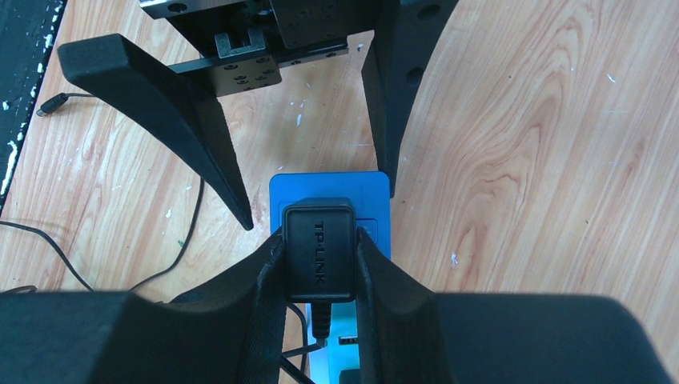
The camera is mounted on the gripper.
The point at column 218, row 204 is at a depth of 10 in.
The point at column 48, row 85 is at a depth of 11 in.
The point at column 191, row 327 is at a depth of 2 in.
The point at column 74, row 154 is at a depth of 11 in.
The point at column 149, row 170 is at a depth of 11 in.
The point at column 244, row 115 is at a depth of 10 in.
